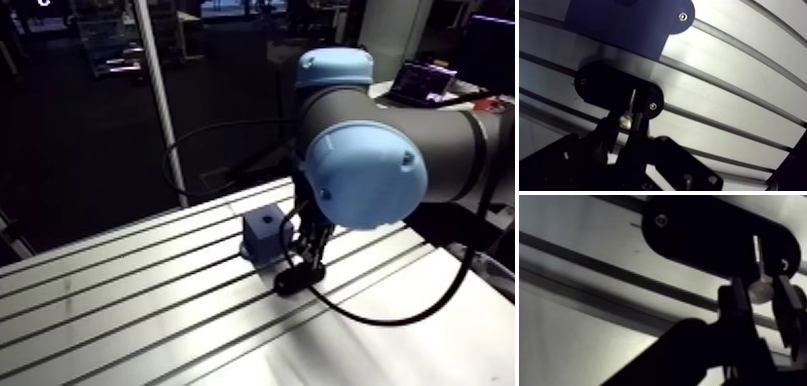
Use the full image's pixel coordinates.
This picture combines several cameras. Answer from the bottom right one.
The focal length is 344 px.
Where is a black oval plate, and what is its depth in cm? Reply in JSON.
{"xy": [697, 232], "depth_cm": 20.5}
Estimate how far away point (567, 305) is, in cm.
22.2
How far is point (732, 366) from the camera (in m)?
0.102
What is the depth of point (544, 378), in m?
0.252
